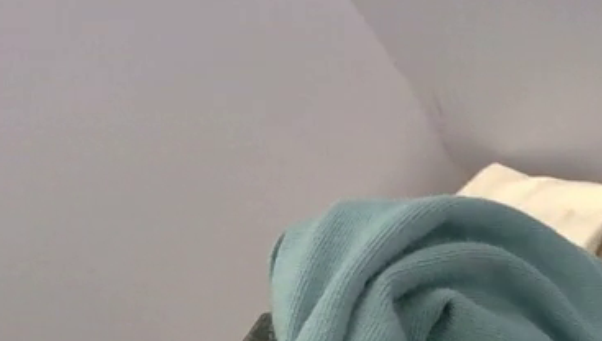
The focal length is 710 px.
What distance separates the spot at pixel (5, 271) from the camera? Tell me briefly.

I'd estimate 65.9 centimetres.

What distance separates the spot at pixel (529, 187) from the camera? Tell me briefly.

I'd estimate 84.2 centimetres.

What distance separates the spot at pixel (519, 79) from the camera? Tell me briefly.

I'd estimate 75.0 centimetres.

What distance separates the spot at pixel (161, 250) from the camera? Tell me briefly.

I'd estimate 74.1 centimetres.

